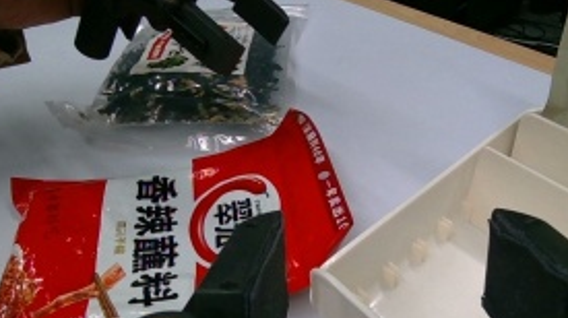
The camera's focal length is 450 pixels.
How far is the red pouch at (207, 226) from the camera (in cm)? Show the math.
True size ≈ 20.1 cm
Opposite edges: (2, 277), (341, 194)
Size in pixels = √((341 − 2)² + (277 − 194)²) = 349 px
Distance from the camera = focal length × true size / size in pixels = 450 × 20.1 / 349 = 25.9 cm
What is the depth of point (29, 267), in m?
0.26
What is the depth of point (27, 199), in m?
0.31
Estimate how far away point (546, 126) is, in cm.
27.5
